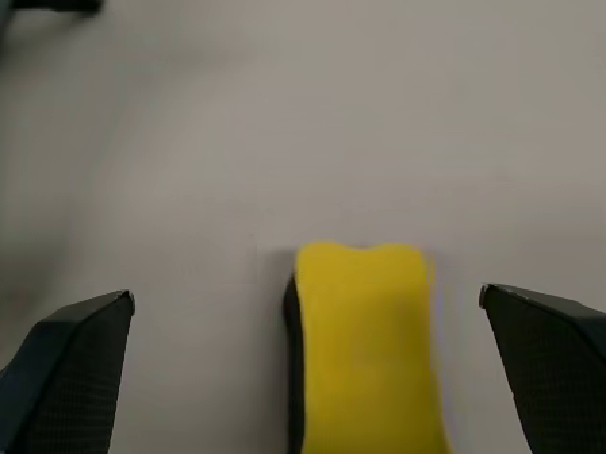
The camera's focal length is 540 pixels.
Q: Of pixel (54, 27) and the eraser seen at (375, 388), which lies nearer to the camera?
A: eraser seen at (375, 388)
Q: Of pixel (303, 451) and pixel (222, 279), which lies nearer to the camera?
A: pixel (303, 451)
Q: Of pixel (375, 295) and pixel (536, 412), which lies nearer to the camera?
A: pixel (536, 412)
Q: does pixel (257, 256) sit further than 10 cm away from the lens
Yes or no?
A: Yes.
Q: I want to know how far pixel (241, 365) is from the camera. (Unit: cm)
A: 14.3
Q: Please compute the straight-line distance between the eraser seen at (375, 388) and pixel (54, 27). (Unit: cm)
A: 15.4
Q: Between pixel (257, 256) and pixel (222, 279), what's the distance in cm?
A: 1.3
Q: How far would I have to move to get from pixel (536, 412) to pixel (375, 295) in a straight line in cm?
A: 5.8
